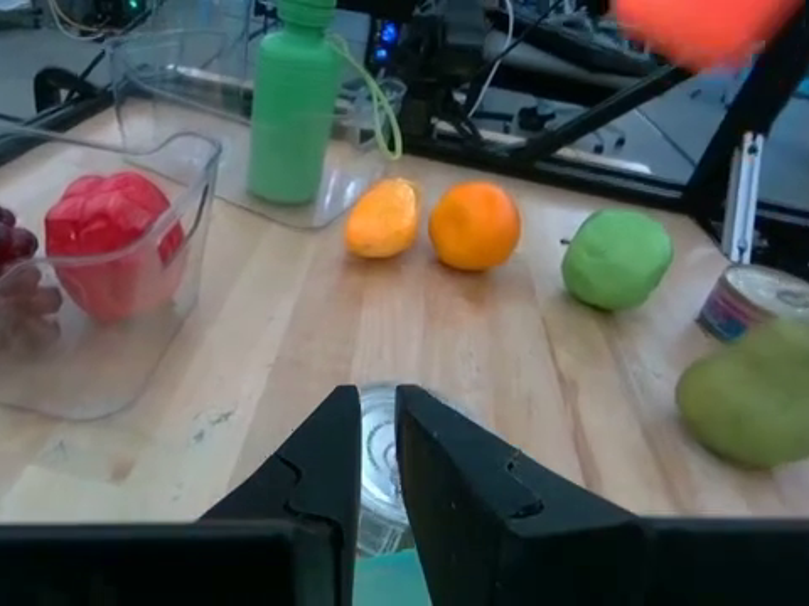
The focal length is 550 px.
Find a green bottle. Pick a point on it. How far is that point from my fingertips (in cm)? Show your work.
Where the fingertips would meet: at (375, 404), depth ≈ 11.0 cm
Green bottle: at (299, 61), depth ≈ 42.9 cm
Ahead = object depth − fingertip depth = 42.9 − 11.0 = 31.9 cm
Right of the fingertips ≈ -3.0 cm
Down from the fingertips ≈ -21.5 cm
Total distance = √(ahead² + right² + down²) = √(31.9² + (-3.0)² + (-21.5)²) = 38.6 cm
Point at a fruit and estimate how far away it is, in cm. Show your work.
Location: (476, 224)
Edge pixels: (428, 226), (519, 226)
Apparent size = 519 − 428 = 91 px
Real size ≈ 7.3 cm
Depth = focal length × real size / apparent size = 550 × 7.3 / 91 = 44.1 cm
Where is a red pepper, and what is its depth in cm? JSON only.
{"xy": [108, 209], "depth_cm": 29.6}
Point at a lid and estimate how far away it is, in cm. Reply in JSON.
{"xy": [776, 292], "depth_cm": 43.3}
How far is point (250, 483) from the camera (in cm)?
6.7
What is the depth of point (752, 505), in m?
0.308
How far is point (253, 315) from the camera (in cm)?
37.8
